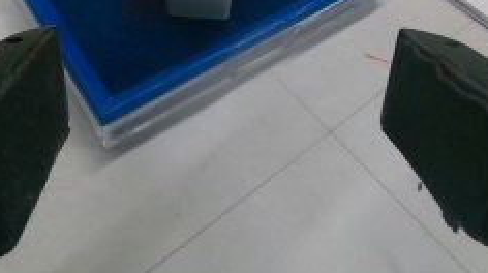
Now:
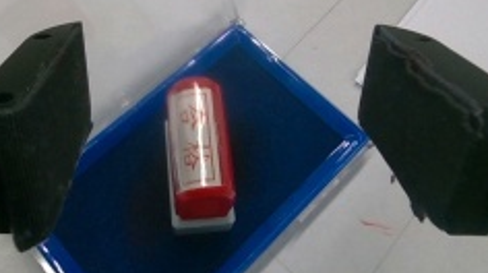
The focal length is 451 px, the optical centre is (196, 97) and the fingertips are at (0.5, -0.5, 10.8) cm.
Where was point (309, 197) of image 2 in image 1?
[313, 6]
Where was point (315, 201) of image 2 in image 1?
[319, 13]
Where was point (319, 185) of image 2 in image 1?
out of view
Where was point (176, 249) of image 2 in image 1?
[167, 27]
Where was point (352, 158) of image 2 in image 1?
out of view
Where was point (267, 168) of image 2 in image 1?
out of view
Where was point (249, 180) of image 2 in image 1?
out of view
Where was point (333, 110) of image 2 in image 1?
out of view
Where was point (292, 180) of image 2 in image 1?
out of view
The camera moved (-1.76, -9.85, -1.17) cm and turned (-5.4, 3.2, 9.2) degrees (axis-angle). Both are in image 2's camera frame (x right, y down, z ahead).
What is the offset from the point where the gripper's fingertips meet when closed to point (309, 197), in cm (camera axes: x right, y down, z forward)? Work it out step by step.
Match in image 1: (313, 6)
Lens distortion: small
With the camera's turn undone = (313, 6) rotated by (5.4, -3.2, -9.2) degrees = (270, -54)
Shift in y = -54 - 197 = -251 px
Pixels from centre = -54 - 97 = -151 px
Depth = (focal length * move down - pixels from centre * move ahead) / shift = (451 * (-9.85) - (-151) * (-1.17)) / (-251) = (-4442.35 - 176.67) / (-251) = -4619.02 / (-251) = 18.4 cm
Right of the camera = (x - centre x) * depth / focal length = (309 - 196) * 18.4 / 451 = 4.6 cm
Down from the camera = (y - centre y) * depth / focal length = (197 - 97) * 18.4 / 451 = 4.1 cm
From the fingertips = (right, down, depth) - fingertips = (4.6, 4.1, 18.4) - (0.5, -0.5, 10.8) = (4.1, 4.6, 7.6) cm
Between the fingers? no
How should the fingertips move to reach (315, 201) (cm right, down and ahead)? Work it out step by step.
Match in image 1: (319, 13)
Lens distortion: small
With the camera's turn undone = (319, 13) rotated by (5.4, -3.2, -9.2) degrees = (277, -47)
Shift in y = -47 - 201 = -248 px
Pixels from centre = -47 - 97 = -144 px
Depth = (focal length * move down - pixels from centre * move ahead) / shift = (451 * (-9.85) - (-144) * (-1.17)) / (-248) = (-4442.35 - 168.48) / (-248) = -4610.83 / (-248) = 18.6 cm
Right of the camera = (x - centre x) * depth / focal length = (315 - 196) * 18.6 / 451 = 4.9 cm
Down from the camera = (y - centre y) * depth / focal length = (201 - 97) * 18.6 / 451 = 4.3 cm
From the fingertips = (right, down, depth) - fingertips = (4.9, 4.3, 18.6) - (0.5, -0.5, 10.8) = (4.4, 4.8, 7.8) cm
Between the fingers? no
